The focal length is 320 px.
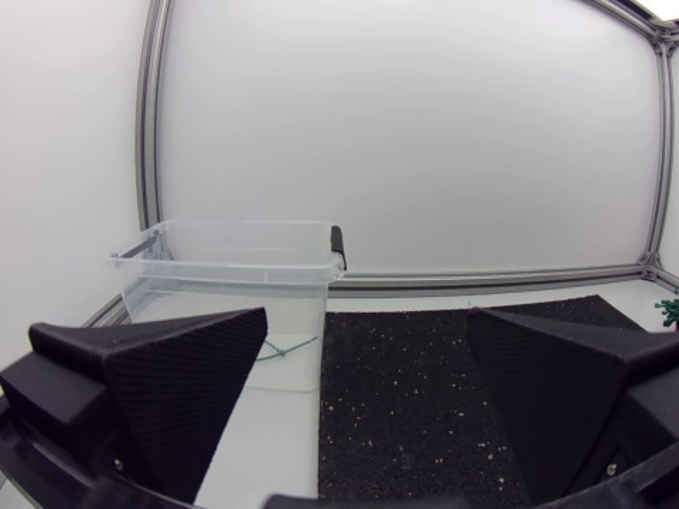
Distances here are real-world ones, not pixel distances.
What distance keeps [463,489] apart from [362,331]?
29.4cm

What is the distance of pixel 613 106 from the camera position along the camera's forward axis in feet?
1.717

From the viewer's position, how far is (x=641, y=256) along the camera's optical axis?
0.658m

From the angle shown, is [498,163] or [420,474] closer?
[420,474]

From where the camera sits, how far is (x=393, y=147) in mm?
571

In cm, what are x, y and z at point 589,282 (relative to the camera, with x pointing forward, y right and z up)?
(63.4, 62.9, -8.4)

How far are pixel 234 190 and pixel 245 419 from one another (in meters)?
0.433

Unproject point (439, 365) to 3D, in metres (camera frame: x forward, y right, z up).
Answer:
(0.397, 0.130, -0.151)

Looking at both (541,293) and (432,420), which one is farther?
(541,293)

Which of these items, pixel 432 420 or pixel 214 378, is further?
pixel 432 420

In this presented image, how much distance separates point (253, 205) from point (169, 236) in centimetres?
19.9

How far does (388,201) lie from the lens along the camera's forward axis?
0.607m

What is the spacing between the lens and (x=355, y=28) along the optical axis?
0.490 m

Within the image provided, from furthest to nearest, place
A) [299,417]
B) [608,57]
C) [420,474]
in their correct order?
[608,57], [299,417], [420,474]

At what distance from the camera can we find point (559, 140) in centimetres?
55.9

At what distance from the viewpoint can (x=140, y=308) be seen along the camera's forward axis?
336 millimetres

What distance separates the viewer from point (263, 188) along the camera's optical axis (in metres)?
0.601

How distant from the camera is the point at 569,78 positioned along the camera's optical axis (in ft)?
1.662

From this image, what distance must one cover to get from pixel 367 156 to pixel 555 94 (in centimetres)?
45.5

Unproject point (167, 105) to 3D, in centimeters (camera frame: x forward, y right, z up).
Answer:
(54.0, -36.1, 29.6)

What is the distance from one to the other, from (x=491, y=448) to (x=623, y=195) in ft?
2.579

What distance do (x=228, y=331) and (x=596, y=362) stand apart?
9.2 cm

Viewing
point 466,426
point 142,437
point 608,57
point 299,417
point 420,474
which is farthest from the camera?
point 608,57
